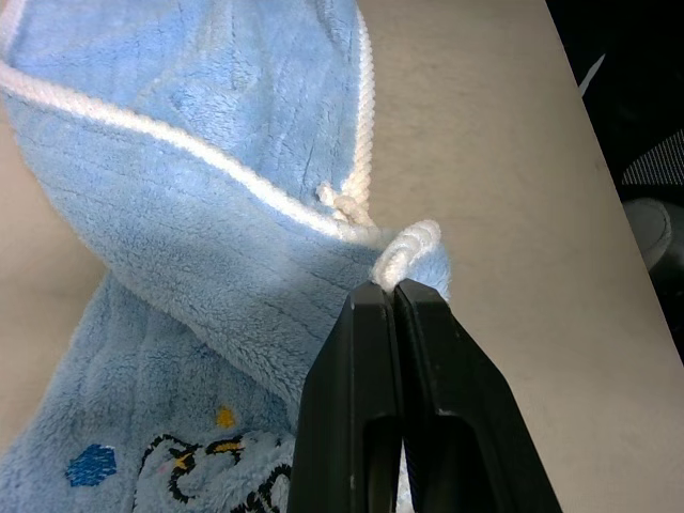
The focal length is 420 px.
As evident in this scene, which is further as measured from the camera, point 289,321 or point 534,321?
point 534,321

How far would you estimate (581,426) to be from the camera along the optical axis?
0.150 metres

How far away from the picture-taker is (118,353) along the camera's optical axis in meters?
0.135

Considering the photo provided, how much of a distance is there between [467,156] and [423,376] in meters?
0.174

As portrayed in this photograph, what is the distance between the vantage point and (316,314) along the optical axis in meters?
0.125

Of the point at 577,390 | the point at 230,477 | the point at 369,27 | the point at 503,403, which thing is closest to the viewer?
the point at 503,403

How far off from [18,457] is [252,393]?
0.222ft

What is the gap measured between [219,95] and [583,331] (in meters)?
0.179

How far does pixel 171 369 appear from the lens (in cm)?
13.2

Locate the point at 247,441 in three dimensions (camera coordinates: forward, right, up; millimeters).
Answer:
(120, -27, -53)

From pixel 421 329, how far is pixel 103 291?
0.121 m

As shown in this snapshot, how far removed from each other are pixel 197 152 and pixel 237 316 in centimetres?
6.6

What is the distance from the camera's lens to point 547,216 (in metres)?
0.198

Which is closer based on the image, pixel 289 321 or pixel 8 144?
pixel 289 321

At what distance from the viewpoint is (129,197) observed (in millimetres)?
147

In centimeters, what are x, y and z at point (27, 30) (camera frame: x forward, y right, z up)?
(19.8, -15.0, 10.8)

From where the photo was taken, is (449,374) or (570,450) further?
(570,450)

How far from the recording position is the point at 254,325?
12.5 centimetres

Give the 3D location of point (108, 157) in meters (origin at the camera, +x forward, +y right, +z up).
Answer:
(0.156, -0.087, 0.038)

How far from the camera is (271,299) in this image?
12.9 cm

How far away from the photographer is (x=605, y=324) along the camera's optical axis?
0.171 meters

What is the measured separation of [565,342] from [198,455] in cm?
14.1

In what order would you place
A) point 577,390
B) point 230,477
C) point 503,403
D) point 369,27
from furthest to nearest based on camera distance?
1. point 369,27
2. point 577,390
3. point 230,477
4. point 503,403
